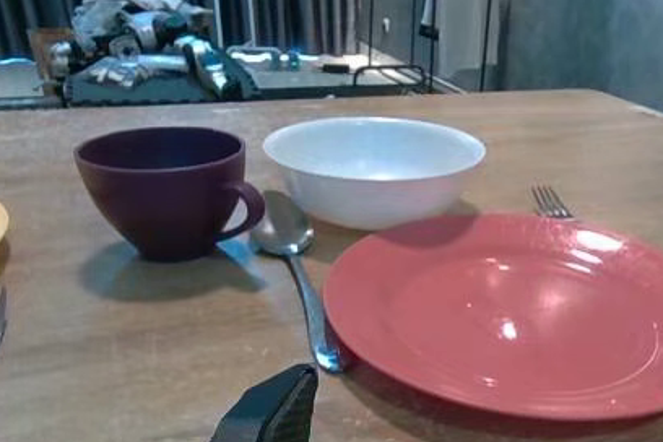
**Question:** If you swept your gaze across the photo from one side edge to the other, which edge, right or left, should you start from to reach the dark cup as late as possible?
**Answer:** Right.

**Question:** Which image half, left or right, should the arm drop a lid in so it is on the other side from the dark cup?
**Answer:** Right.

